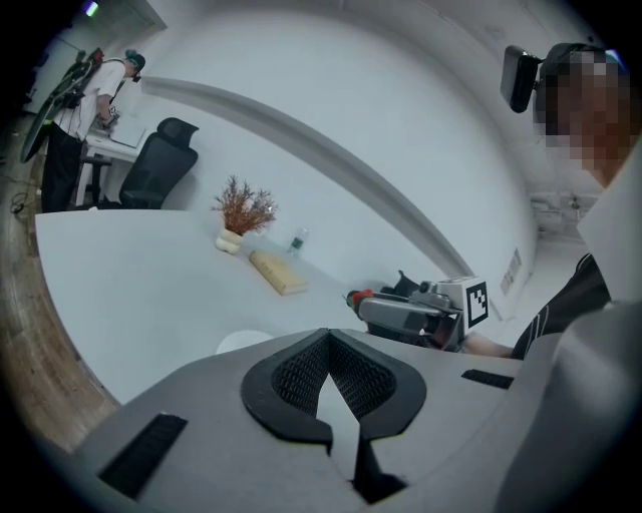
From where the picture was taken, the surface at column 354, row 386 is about 72 mm away.
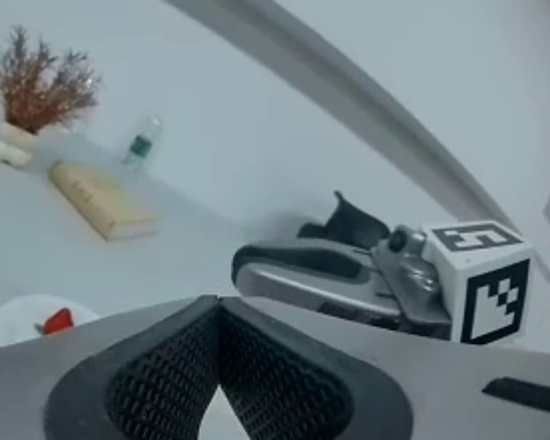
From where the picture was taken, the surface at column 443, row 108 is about 1154 mm away.
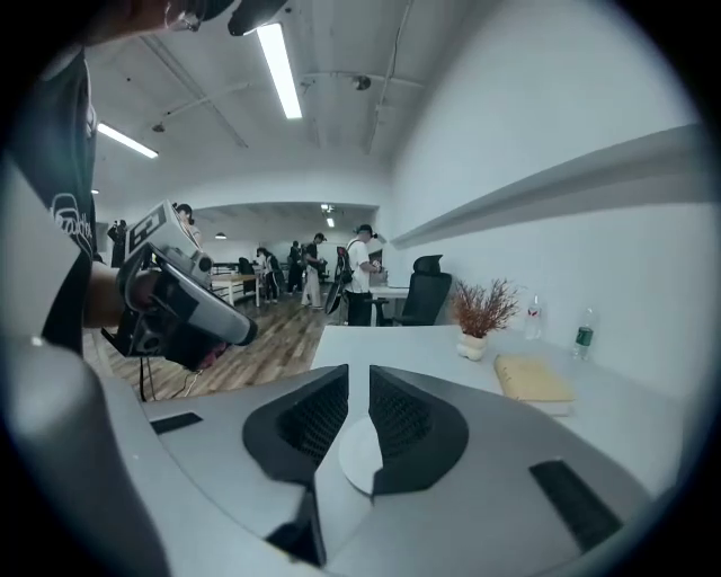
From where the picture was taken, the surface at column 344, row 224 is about 4564 mm away.
